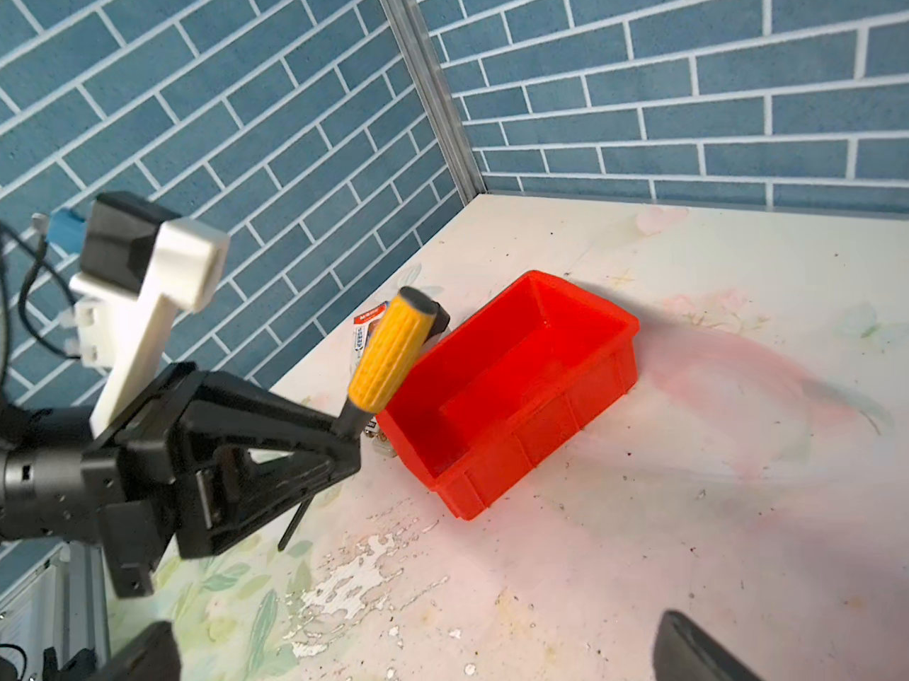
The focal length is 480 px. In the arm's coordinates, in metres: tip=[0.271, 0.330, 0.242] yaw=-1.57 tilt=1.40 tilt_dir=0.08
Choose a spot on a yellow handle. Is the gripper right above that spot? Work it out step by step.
Yellow handle: pixel (404, 327)
Going straight down, the gripper lands: below the picture
Offset right in the picture ≈ -0.006 m
Offset up in the picture ≈ 0.129 m
Picture right, in the arm's axes = (cos(yaw), sin(yaw)) = (cos(-1.57), sin(-1.57)) = (0.001, -1.000)
Picture up, in the arm's axes = (-sin(yaw), cos(yaw)) = (1.000, 0.001)
Move = offset right × picture right + offset up × picture up = -0.006 × (0.001, -1.000) + 0.129 × (1.000, 0.001) = (0.129, 0.006) m
Target = tip + move = (0.271, 0.330) + (0.129, 0.006) = (0.400, 0.336) m
Distance to move = √(0.129² + 0.006²) = 0.129 m
Lined up (within 0.02 m)? 0.129 ≥ 0.02, so no
